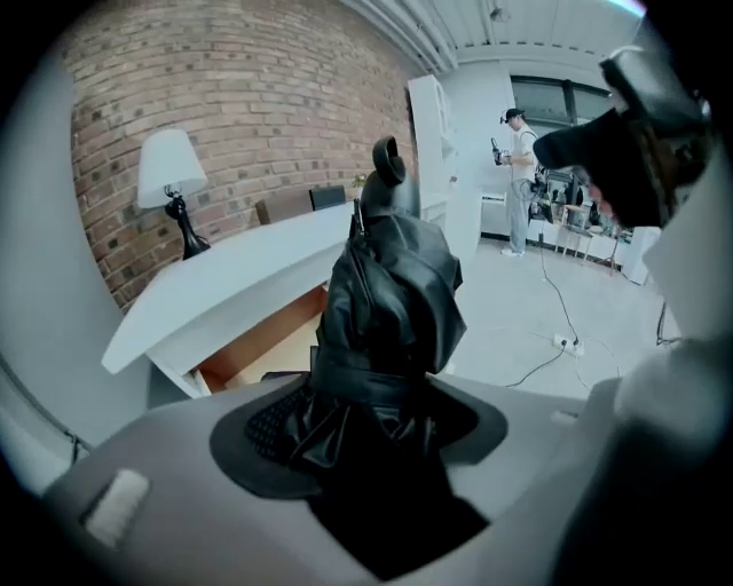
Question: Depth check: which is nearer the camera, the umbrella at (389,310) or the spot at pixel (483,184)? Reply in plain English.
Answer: When the umbrella at (389,310) and the spot at pixel (483,184) are compared by distance to the camera, the closer is the umbrella at (389,310).

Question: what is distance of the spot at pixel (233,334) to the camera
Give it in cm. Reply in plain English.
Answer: In camera coordinates, the spot at pixel (233,334) has a depth of 20.1cm.

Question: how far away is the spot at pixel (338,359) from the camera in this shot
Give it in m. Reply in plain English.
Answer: Relative to the camera, the spot at pixel (338,359) sits at a depth of 0.090m.

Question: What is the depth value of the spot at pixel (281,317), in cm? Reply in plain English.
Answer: In camera coordinates, the spot at pixel (281,317) has a depth of 33.5cm.

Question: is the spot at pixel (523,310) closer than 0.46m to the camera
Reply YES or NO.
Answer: NO

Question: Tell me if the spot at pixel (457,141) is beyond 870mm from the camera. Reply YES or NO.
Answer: YES

